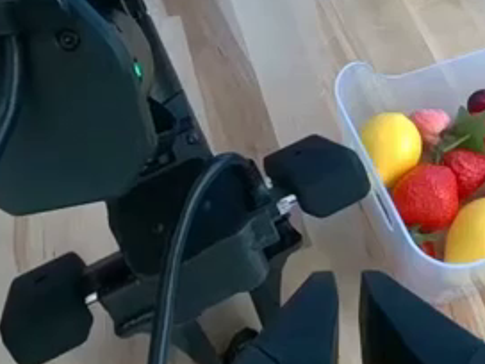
### the lemon at pixel column 391, row 140 how wide
A. 1.7 cm B. 4.9 cm C. 3.4 cm D. 2.4 cm
C

